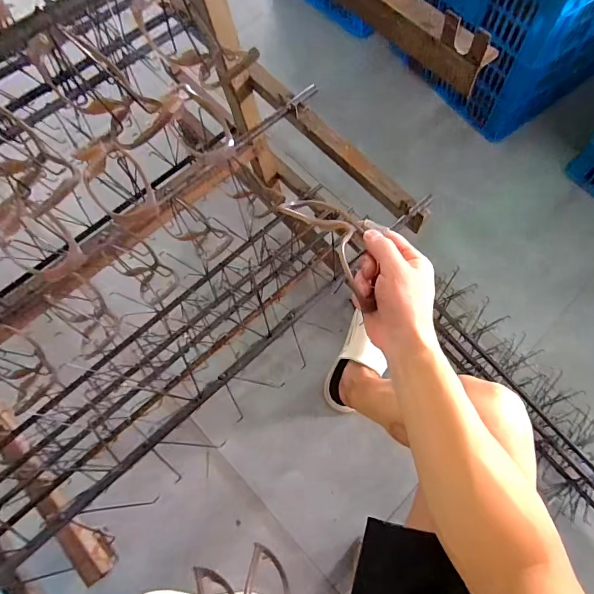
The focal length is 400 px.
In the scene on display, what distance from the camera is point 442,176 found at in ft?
3.31

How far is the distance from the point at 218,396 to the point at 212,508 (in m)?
0.21

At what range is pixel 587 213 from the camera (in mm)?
918

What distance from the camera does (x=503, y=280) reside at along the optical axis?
893mm

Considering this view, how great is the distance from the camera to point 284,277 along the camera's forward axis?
0.72 m

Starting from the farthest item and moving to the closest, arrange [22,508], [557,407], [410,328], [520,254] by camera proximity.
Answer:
[520,254], [557,407], [22,508], [410,328]

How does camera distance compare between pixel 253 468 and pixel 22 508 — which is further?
pixel 253 468

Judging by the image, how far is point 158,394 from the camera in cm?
68.6

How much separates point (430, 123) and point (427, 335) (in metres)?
0.94

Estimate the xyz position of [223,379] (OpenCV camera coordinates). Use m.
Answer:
(-0.075, 0.090, 0.450)

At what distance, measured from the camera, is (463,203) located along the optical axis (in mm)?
1004

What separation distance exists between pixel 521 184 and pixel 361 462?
790 millimetres

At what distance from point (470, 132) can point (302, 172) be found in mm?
470

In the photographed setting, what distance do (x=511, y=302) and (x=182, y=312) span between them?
28.58 inches

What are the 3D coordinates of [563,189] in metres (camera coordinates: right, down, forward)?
(0.680, -0.274, 0.924)

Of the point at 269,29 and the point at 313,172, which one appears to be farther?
the point at 269,29

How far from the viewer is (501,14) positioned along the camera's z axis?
30.25 inches

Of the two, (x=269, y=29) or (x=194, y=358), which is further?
(x=269, y=29)

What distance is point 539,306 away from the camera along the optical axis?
0.89 m

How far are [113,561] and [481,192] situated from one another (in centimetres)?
112.3

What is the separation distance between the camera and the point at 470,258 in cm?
91.0

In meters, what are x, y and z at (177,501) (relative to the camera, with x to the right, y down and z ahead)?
(-0.226, 0.400, 0.827)

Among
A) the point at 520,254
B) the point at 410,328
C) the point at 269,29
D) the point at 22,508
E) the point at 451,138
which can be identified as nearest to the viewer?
the point at 410,328
